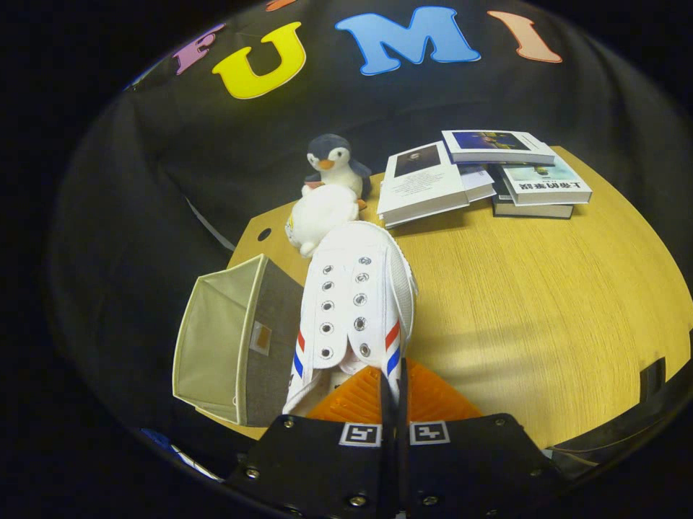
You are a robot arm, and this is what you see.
| depth to the storage box at x=232, y=339 (meters) | 0.423 |
| measured distance the storage box at x=232, y=339 to the spot at x=214, y=182 (meters) | 0.767 |
| farther-by the spot at x=214, y=182 vs the spot at x=340, y=123 (meters) | 0.213 |
| closer: the spot at x=233, y=250 or the spot at x=195, y=312 | spot at x=195, y=312 |
| range to the spot at x=435, y=297 (meters) | 0.348 |
| real distance the spot at x=435, y=297 to the spot at x=233, y=250 (meters) | 1.133 |
| lens-to-spot at x=212, y=153 distance (meters) | 0.729 |
